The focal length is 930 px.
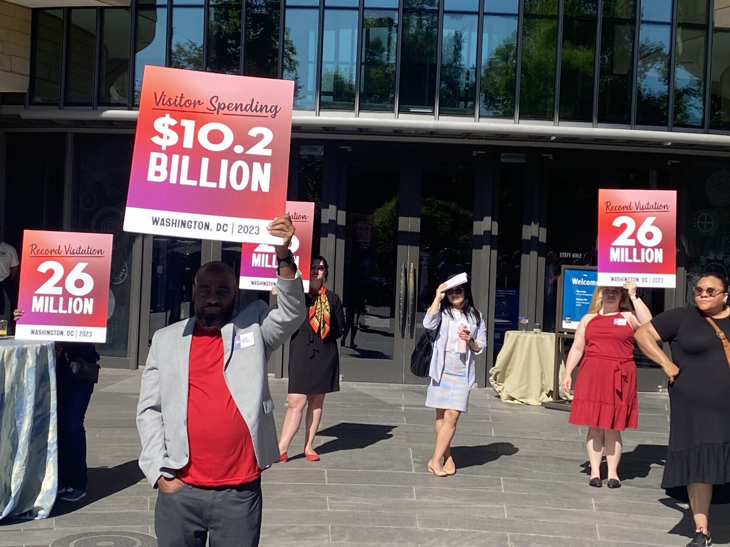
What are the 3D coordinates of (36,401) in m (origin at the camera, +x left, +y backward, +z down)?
(2.28, -6.42, 0.89)

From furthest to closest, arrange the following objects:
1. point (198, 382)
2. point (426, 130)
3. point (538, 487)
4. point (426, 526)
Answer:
1. point (426, 130)
2. point (538, 487)
3. point (426, 526)
4. point (198, 382)

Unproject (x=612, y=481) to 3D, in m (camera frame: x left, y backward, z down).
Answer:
(-2.14, -8.01, 1.80)

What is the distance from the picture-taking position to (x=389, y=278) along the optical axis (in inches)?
533

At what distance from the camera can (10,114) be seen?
13.6m

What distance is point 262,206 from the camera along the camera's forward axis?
14.5ft

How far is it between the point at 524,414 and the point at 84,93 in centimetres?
779

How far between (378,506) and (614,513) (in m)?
1.83

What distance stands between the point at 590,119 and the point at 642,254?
4.86 meters

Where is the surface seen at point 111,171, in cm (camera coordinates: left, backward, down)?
(383, -1401, -155)

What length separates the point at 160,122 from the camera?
14.8 ft

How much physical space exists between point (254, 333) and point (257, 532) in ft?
2.82

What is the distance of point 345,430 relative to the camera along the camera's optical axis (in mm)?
10055

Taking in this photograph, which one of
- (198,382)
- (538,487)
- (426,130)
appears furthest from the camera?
(426,130)

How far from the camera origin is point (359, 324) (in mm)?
13609

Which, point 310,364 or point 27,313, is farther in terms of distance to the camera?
point 310,364

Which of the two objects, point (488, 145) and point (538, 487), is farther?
point (488, 145)

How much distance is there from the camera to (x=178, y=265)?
14.0 metres

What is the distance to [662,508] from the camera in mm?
7375

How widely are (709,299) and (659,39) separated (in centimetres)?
782

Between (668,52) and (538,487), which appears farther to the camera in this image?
(668,52)

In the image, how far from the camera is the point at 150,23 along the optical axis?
13.6 m

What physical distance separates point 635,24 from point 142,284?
8.09 meters
